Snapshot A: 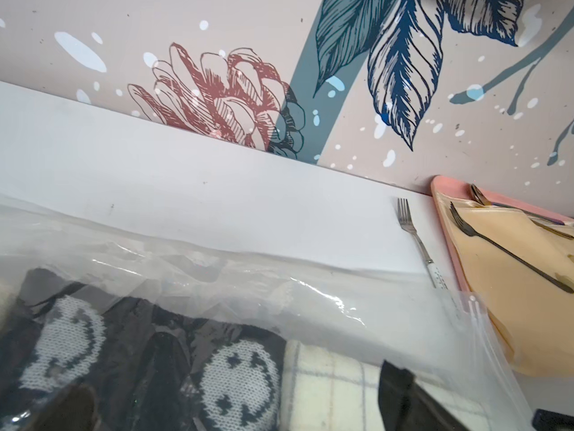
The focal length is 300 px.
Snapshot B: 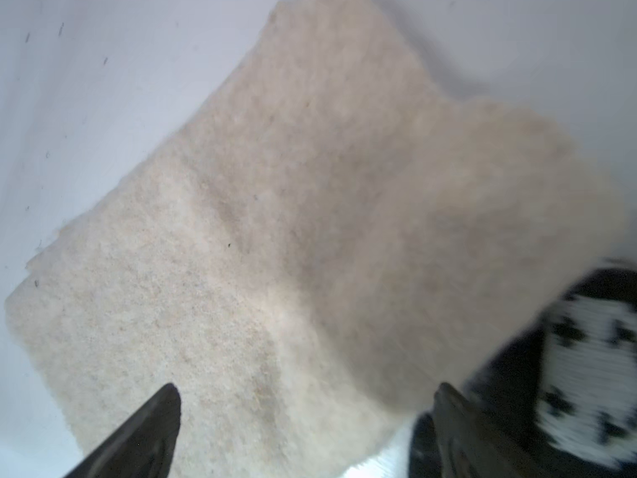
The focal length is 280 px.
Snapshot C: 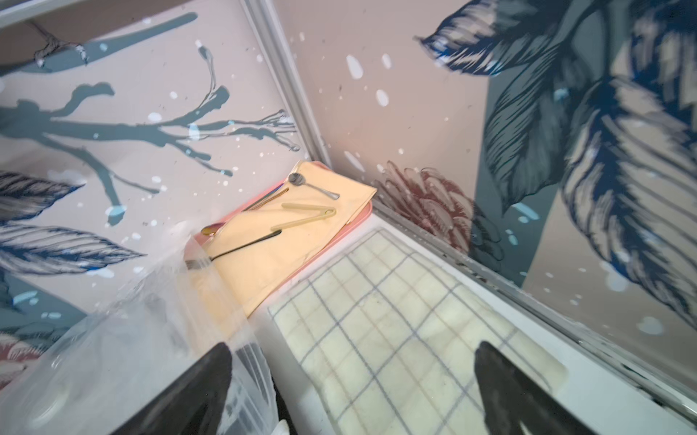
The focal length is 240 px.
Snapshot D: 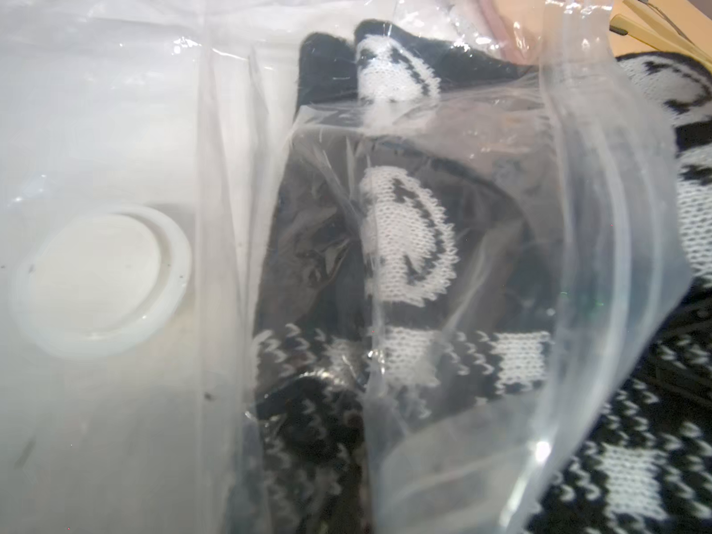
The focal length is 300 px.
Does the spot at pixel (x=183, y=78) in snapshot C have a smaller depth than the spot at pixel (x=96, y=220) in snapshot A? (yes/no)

no

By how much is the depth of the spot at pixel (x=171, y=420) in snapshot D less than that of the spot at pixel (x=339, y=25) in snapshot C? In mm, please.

242

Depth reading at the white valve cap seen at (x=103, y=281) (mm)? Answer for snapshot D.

122

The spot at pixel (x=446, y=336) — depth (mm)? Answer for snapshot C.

269

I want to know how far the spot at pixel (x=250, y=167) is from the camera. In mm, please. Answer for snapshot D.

156

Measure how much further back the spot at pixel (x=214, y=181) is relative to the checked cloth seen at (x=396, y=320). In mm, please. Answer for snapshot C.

271

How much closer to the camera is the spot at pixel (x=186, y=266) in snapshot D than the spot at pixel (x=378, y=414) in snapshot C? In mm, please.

111

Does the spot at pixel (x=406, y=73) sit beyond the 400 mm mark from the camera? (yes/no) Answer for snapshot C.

no

